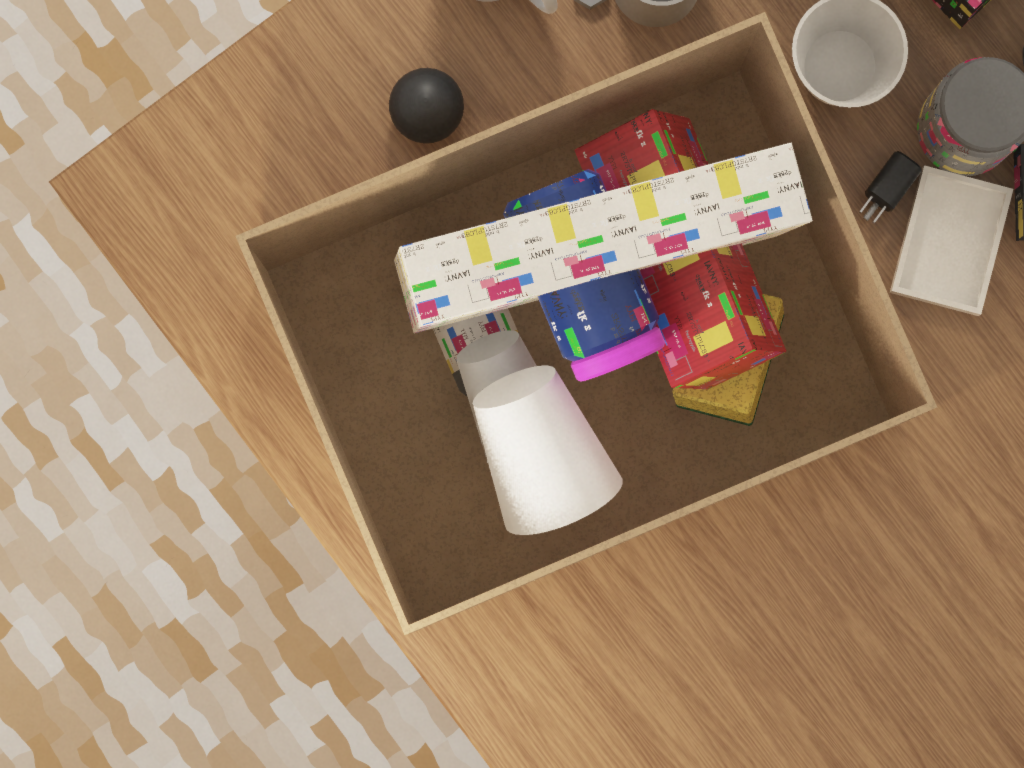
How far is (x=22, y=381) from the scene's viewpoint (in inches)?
123.39

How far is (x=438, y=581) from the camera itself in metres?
2.521

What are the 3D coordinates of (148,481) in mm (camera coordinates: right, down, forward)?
(-340, 91, 3128)

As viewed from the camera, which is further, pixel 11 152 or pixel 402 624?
pixel 11 152

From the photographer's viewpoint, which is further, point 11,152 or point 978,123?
point 11,152

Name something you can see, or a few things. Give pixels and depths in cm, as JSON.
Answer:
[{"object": "cup", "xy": [542, 452], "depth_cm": 233.6}, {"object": "box", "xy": [601, 237], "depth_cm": 230.2}]

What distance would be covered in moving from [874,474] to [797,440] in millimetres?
64

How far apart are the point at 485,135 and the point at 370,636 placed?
2.954ft

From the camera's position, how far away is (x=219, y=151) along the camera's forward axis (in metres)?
2.545

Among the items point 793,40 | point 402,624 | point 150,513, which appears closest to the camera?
point 402,624

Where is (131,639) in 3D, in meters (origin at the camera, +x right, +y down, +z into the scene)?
(-0.355, 0.238, 3.118)

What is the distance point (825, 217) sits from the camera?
95.32 inches

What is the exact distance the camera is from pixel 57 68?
315.4 centimetres

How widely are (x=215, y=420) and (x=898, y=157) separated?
0.862 metres

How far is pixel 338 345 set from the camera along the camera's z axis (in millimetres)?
2532

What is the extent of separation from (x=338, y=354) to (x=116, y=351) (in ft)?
2.133

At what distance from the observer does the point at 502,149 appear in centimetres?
241.9

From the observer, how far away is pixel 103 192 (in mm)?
2542
